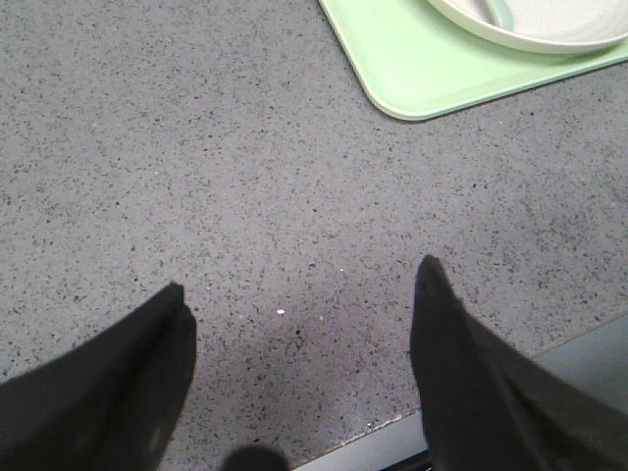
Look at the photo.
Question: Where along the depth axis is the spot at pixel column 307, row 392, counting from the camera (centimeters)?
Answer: It's 26.4 centimeters away.

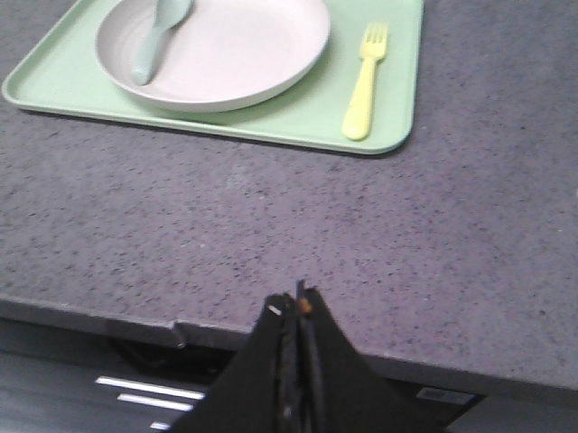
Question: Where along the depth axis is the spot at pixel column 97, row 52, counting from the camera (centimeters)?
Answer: It's 41.3 centimeters away.

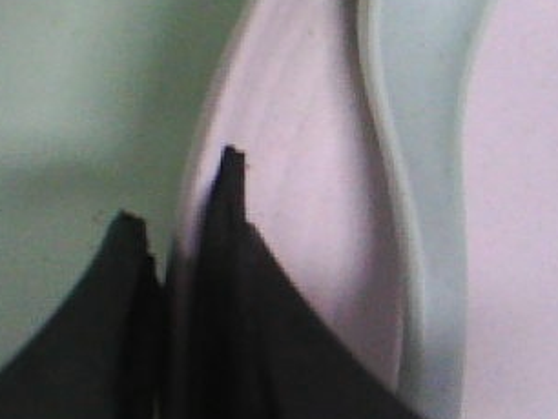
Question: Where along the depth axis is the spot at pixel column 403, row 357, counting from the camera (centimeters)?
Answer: It's 17.0 centimeters away.

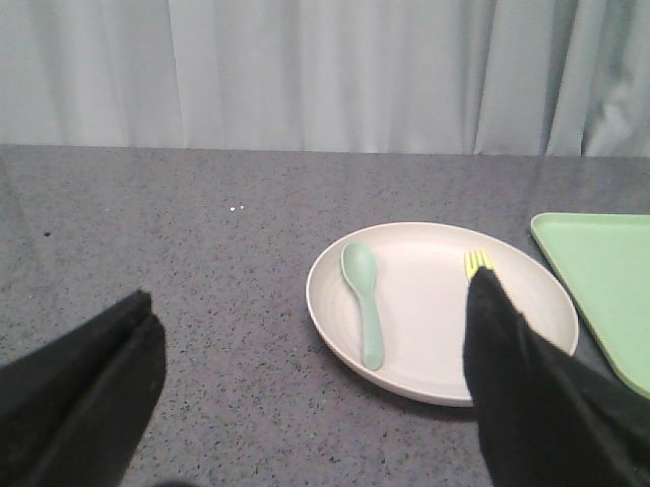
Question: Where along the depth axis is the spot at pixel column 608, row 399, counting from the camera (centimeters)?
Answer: It's 7.2 centimeters away.

